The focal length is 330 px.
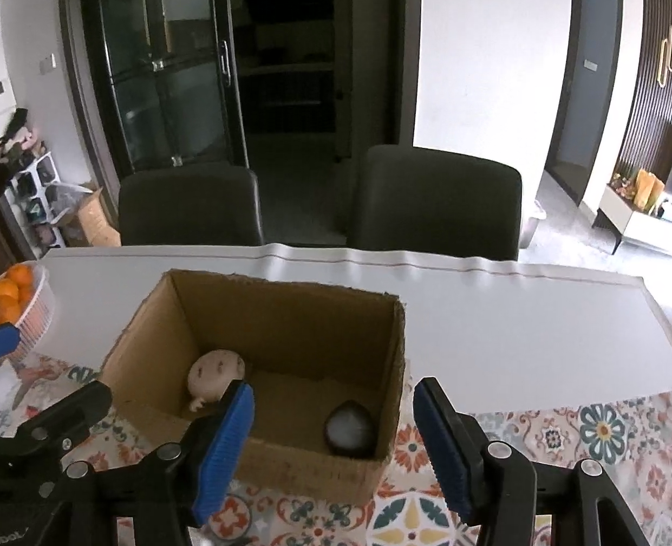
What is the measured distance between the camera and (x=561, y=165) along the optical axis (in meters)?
2.88

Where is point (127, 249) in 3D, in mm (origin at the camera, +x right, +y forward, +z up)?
(-442, 611, 58)

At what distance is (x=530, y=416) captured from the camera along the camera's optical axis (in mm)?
334

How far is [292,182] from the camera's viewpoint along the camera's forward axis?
2.33m

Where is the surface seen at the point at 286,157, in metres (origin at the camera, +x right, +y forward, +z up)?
(-0.418, 2.707, 0.989)

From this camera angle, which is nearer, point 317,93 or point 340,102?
point 340,102

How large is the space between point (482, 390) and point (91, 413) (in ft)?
1.31

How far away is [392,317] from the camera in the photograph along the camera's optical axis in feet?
0.94

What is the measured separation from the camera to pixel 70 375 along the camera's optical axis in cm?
37.3

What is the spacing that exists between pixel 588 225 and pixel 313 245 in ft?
7.31

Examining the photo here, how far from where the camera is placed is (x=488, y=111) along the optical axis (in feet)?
3.64

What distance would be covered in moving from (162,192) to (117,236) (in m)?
1.35

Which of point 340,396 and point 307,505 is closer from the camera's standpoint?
point 307,505

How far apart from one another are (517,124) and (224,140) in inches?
50.36

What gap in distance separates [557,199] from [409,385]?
9.529 feet

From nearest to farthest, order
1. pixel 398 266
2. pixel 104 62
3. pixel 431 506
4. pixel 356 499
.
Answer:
pixel 356 499 → pixel 431 506 → pixel 398 266 → pixel 104 62

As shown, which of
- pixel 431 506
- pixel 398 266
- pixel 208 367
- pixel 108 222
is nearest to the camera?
pixel 431 506

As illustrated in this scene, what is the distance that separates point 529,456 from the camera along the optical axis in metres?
0.29

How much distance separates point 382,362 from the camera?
33.0 cm

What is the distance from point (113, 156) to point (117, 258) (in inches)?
49.71

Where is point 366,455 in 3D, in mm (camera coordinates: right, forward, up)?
(31, 295, -181)

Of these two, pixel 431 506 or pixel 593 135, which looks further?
pixel 593 135

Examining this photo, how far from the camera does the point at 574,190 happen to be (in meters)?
2.53
